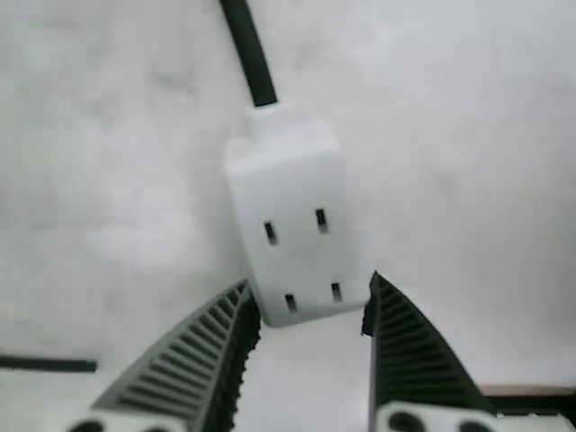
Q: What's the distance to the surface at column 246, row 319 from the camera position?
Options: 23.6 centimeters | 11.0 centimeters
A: 11.0 centimeters
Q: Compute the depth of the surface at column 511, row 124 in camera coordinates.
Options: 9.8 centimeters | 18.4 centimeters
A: 9.8 centimeters
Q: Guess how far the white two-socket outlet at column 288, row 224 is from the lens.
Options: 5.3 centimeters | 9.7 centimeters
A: 9.7 centimeters
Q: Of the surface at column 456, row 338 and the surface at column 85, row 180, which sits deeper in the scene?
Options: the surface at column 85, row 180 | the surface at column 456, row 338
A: the surface at column 456, row 338
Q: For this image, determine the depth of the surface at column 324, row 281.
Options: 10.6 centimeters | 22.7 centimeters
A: 10.6 centimeters
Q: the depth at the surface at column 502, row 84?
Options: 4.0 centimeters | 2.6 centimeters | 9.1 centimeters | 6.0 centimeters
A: 9.1 centimeters
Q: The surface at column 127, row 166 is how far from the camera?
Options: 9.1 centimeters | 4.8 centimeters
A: 9.1 centimeters
